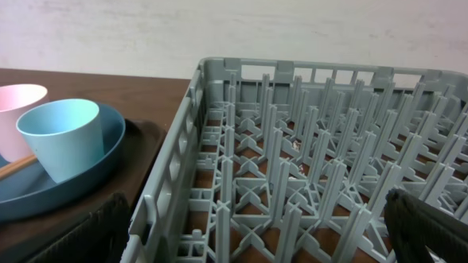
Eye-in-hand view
Question: Depth of the light-blue cup at (64, 117) from the viewer?
A: 18.8 cm
B: 30.6 cm
C: 11.6 cm
D: 49.8 cm
Answer: B

Question: left/right distance from the fingertips to the light-blue cup at (64, 117)
A: right: 22.6 cm
B: left: 22.6 cm
Answer: B

